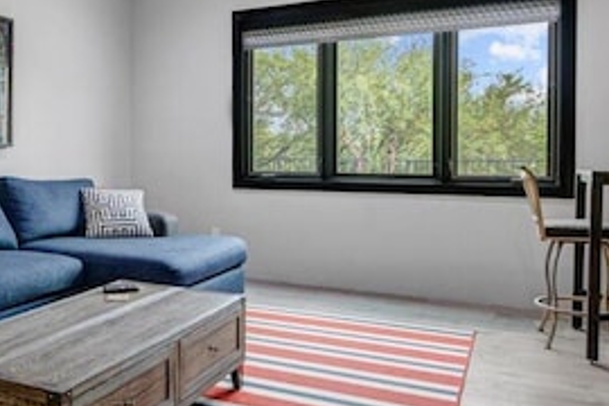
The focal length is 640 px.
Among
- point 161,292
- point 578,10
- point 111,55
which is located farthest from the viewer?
point 111,55

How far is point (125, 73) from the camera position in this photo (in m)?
5.34

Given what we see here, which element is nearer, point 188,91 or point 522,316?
point 522,316

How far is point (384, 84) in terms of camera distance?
4.87 meters

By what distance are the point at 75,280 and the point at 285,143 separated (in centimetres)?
223

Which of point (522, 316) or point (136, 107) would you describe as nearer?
point (522, 316)

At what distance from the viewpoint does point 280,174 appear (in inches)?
203

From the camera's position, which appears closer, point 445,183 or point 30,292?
point 30,292

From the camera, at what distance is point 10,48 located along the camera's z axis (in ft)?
12.9

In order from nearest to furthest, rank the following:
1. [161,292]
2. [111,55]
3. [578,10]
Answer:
1. [161,292]
2. [578,10]
3. [111,55]

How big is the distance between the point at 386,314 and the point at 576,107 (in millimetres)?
1744

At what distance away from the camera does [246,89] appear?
5157 millimetres

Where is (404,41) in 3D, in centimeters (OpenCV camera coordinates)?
(68, -118, 479)

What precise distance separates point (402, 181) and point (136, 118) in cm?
233

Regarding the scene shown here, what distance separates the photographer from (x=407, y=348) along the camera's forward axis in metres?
3.60

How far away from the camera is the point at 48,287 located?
124 inches

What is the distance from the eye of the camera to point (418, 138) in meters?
4.80

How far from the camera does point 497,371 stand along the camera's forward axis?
11.0 ft

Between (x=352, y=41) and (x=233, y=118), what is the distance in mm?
1097

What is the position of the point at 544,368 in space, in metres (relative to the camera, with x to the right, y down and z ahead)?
(1.08, 0.77, 3.43)

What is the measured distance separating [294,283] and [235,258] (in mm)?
1135

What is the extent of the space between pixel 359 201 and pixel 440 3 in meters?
1.49

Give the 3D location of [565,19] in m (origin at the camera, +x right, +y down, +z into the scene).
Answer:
(1.57, -1.18, 4.39)
